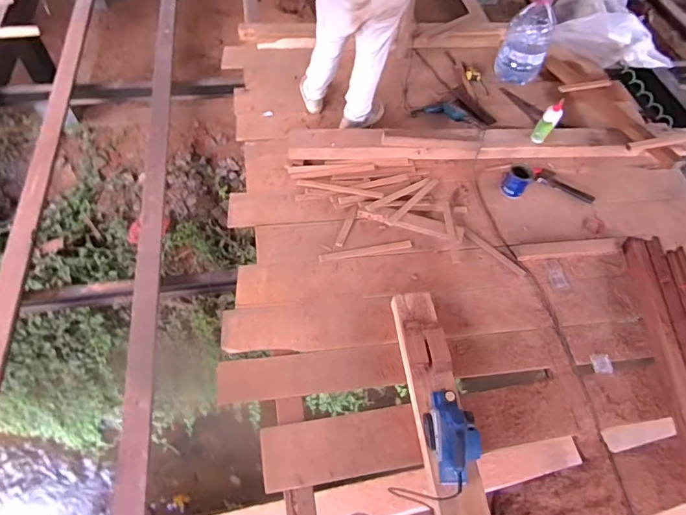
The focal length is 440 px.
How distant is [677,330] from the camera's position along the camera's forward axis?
1.602 m

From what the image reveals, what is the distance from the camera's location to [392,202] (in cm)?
191.8

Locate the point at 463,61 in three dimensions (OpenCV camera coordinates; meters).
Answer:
(0.692, -1.123, 2.522)

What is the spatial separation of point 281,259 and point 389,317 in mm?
491

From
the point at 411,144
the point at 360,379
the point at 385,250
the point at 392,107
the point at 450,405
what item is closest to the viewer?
the point at 450,405

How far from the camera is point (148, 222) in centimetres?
186.6

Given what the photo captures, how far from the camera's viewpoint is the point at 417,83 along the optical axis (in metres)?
2.382

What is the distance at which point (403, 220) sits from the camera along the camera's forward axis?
74.72 inches

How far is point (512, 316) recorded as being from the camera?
5.536ft

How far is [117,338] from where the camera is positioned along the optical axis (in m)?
2.631

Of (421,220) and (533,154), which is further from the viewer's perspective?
(533,154)

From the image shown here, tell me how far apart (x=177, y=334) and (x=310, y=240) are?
1.363 m

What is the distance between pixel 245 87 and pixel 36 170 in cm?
107.9

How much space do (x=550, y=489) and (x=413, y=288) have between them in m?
0.794

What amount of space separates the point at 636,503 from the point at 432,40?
2.338m

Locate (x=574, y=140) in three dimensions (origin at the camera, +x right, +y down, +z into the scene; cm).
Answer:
(114.2, -57.6, 217.0)

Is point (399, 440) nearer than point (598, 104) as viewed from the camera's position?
Yes

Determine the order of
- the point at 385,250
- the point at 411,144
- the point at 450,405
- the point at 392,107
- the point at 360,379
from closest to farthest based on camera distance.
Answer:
1. the point at 450,405
2. the point at 360,379
3. the point at 385,250
4. the point at 411,144
5. the point at 392,107

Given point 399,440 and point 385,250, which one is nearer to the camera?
point 399,440

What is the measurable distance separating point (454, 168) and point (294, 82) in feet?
3.214

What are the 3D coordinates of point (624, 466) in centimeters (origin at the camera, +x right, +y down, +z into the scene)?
(89.3, 66.2, 140.0)

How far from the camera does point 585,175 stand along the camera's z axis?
2085 millimetres

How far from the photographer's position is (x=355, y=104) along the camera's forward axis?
2095 millimetres
